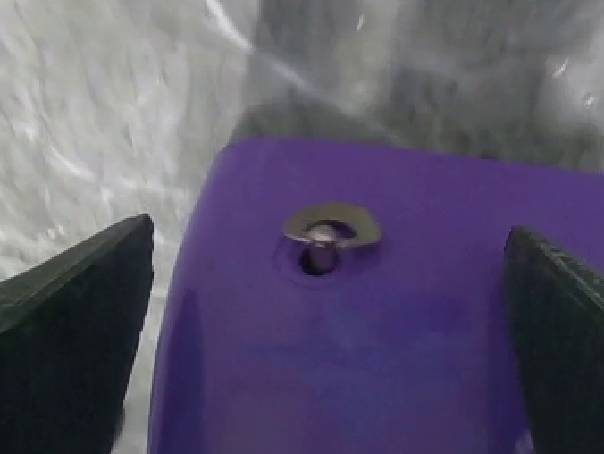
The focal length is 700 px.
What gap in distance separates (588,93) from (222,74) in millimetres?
95

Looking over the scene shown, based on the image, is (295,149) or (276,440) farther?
(295,149)

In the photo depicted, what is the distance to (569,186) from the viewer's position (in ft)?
0.563

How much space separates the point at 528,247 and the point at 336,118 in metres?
0.074

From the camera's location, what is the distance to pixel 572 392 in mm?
103

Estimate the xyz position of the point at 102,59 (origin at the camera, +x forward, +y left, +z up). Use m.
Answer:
(0.192, 0.054, 0.046)

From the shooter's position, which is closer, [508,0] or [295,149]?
[508,0]

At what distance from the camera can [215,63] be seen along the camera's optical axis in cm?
18.5

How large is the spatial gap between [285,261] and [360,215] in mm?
20

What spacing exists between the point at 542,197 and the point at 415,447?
2.66 inches

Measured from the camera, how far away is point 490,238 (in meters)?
0.162

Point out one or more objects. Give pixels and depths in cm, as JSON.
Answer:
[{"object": "purple stand", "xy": [376, 401], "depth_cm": 14.7}]

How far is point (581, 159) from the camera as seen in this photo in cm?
17.9

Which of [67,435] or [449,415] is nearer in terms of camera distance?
[67,435]

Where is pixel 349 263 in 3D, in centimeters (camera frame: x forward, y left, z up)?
(15.8, -1.1, -0.8)

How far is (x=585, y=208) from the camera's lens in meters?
0.169

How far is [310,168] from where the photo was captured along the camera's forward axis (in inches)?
6.95

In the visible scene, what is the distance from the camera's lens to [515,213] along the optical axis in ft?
0.544
